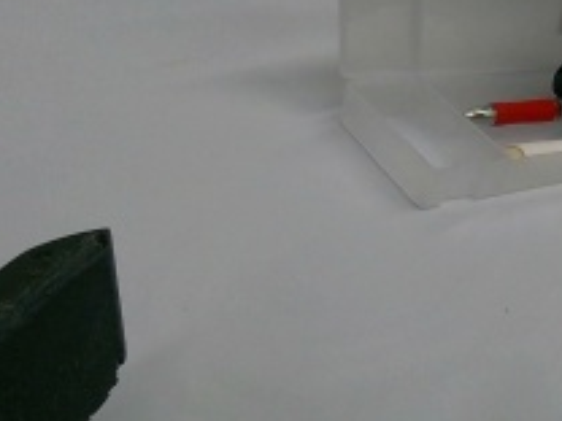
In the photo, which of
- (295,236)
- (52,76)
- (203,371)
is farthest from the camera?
(52,76)

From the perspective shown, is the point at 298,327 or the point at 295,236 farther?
the point at 295,236

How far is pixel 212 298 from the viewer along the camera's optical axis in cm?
18.4

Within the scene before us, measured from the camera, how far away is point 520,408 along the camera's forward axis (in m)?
0.163

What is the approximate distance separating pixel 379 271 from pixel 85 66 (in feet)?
0.586

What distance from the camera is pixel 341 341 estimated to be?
17.6cm

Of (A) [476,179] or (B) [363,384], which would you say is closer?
(B) [363,384]

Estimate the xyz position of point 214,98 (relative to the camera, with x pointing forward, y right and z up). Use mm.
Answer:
(282, -30, 53)

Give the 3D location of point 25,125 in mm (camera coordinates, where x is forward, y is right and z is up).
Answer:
(246, -100, 34)

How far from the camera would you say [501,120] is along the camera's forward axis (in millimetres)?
276

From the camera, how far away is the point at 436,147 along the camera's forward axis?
0.273 metres

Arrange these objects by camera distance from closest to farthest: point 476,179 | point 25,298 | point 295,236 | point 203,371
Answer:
1. point 25,298
2. point 203,371
3. point 295,236
4. point 476,179

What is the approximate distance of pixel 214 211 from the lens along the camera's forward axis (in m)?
0.217

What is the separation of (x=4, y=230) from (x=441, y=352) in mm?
144

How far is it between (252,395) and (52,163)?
0.124m

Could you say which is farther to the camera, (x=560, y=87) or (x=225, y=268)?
(x=560, y=87)

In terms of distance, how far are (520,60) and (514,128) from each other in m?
0.057

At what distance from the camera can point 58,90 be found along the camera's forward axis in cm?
27.2

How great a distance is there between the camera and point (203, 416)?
0.153m

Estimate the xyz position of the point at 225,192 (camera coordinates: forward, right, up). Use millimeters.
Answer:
(226, -20, 7)

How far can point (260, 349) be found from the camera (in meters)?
0.171

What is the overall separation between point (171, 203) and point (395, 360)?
98 millimetres

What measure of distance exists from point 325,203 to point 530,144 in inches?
4.09
